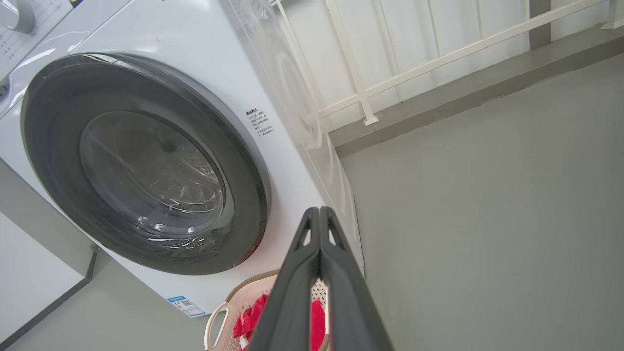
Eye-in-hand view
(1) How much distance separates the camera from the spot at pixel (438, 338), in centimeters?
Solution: 45.9 centimeters
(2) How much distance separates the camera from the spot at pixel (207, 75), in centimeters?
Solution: 37.5 centimeters
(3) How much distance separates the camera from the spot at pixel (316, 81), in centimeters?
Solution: 133.8 centimeters
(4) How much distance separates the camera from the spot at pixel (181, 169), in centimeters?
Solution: 52.3 centimeters
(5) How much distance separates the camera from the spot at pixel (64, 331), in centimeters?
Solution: 123.6 centimeters
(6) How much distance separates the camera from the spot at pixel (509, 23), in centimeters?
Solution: 106.0 centimeters
